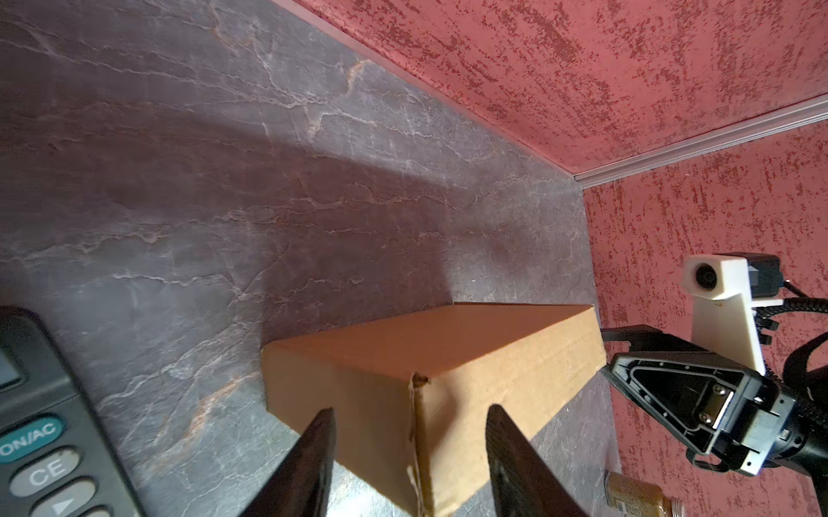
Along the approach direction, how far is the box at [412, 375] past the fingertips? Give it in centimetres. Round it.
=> 1 centimetre
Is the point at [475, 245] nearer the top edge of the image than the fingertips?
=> yes
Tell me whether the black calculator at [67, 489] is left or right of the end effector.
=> left
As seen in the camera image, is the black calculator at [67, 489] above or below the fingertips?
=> below
